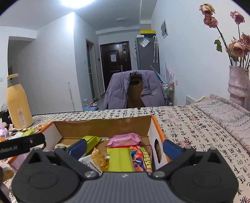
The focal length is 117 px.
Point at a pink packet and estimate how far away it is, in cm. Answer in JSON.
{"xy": [125, 139], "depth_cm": 28.2}
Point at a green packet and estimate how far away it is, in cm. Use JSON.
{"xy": [119, 159], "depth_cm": 17.7}
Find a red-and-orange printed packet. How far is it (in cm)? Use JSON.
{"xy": [144, 158], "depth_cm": 22.4}
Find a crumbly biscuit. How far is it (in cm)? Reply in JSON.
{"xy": [98, 161], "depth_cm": 18.9}
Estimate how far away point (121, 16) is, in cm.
272.2
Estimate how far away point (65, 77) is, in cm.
248.3
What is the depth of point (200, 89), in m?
0.995
